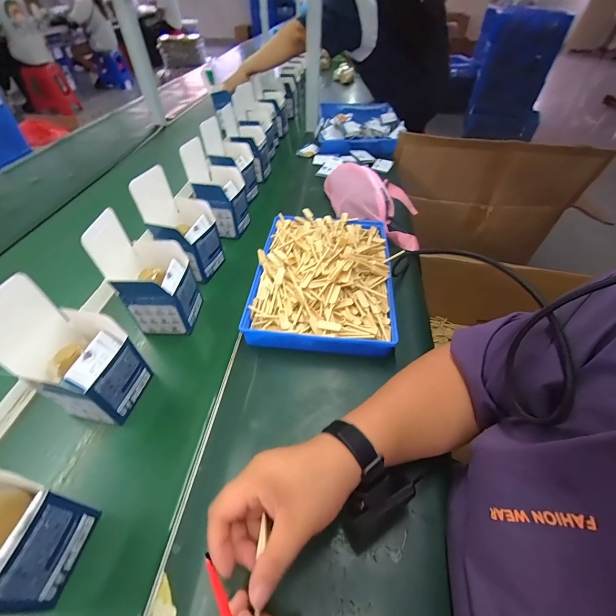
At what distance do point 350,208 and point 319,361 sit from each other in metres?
0.368

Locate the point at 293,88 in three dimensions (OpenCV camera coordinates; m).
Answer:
(-0.058, -0.884, 1.232)

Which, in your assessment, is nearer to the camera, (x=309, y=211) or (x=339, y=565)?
(x=339, y=565)

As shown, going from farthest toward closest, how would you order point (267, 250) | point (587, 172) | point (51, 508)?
point (587, 172) > point (267, 250) > point (51, 508)

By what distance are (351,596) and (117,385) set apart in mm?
341

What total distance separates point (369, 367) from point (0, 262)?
618 mm

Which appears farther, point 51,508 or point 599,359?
point 51,508

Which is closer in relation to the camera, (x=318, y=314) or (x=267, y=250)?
(x=318, y=314)

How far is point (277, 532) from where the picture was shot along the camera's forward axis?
24.4 cm

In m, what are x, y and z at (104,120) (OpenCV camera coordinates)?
(-0.781, -0.723, 1.176)

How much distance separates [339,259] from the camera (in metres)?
0.526

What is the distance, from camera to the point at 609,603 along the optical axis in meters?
0.172

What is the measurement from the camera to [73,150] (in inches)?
44.04

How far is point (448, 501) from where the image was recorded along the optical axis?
0.321 m

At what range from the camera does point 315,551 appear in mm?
313

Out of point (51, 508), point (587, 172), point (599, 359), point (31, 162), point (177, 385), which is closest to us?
point (599, 359)

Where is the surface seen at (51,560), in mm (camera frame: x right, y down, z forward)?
(-230, 226, 274)

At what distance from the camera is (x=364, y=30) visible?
1041mm

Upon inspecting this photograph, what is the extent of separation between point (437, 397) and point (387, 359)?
12.7 cm

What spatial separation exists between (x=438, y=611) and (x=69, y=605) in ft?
1.162

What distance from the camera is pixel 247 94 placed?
93.6 centimetres

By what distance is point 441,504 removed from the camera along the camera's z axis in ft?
1.060

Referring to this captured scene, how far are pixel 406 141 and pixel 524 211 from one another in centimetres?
47.2
